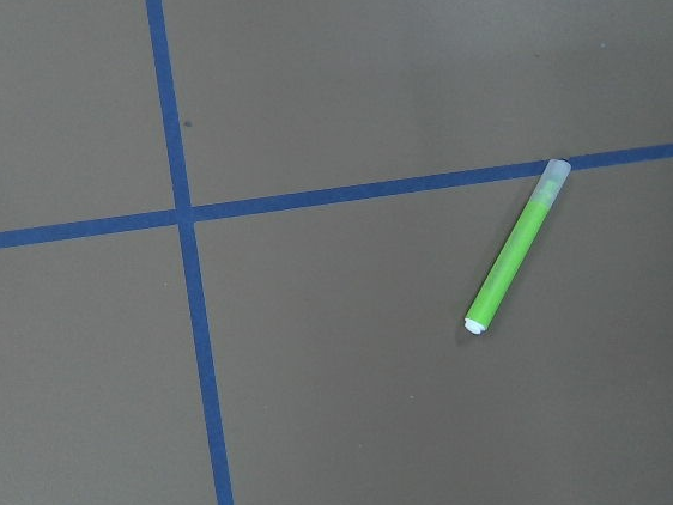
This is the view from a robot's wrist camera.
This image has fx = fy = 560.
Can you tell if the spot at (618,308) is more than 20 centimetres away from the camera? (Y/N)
Y

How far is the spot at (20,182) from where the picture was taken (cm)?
Its depth is about 34.6 centimetres.

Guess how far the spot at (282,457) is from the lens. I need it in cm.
Close to 36.7 centimetres.

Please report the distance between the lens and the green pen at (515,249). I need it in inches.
I'd say 15.1 inches.

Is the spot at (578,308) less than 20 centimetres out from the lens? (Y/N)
N

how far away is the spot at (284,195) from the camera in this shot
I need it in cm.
Maybe 37.2 centimetres.

